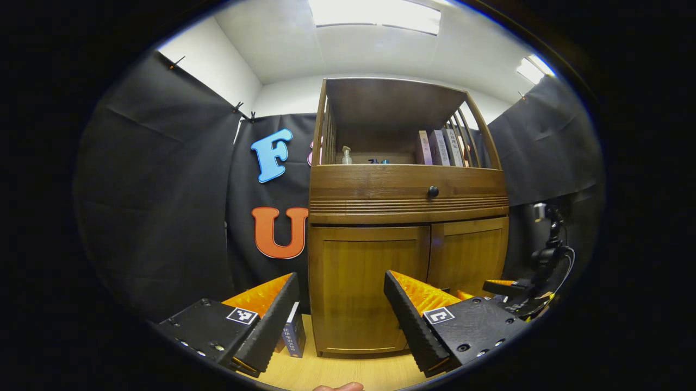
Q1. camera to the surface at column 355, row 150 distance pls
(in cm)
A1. Around 77.4 centimeters.

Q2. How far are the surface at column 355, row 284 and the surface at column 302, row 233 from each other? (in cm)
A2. About 48.8 centimeters.

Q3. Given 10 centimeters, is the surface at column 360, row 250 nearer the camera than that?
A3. no

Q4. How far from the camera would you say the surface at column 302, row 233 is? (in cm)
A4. The camera is 75.7 centimeters from the surface at column 302, row 233.

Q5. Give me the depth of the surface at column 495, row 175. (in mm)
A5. It's roughly 342 millimeters from the lens.

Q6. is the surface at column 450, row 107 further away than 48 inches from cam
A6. no

